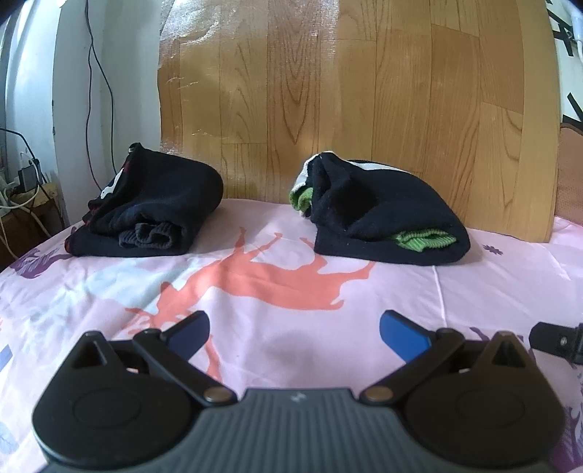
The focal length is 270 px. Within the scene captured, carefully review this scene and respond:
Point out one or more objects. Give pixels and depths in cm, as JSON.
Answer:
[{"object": "pink bedsheet", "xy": [255, 291], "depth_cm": 22.5}, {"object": "wooden board", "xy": [346, 91], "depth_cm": 38.3}]

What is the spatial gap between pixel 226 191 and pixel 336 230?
286mm

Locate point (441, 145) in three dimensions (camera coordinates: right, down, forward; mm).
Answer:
(228, -166, 363)

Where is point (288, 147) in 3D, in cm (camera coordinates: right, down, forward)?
(-1.5, -17.6, 44.0)

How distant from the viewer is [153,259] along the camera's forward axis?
10.19 inches

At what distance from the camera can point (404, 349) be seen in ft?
0.366

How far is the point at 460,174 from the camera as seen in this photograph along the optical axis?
0.368 m

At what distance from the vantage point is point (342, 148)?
416 millimetres

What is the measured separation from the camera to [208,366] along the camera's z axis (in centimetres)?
15.4

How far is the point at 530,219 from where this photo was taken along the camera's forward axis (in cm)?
34.2

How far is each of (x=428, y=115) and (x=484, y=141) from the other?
0.102m

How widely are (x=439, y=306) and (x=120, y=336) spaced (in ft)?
0.862

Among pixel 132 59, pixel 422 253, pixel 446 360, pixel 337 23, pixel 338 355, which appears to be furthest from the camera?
pixel 132 59

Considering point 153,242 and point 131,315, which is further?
point 153,242

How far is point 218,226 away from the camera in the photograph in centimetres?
34.4

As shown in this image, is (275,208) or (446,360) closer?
(446,360)

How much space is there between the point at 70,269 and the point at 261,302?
0.768ft

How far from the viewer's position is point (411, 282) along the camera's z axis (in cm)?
24.1
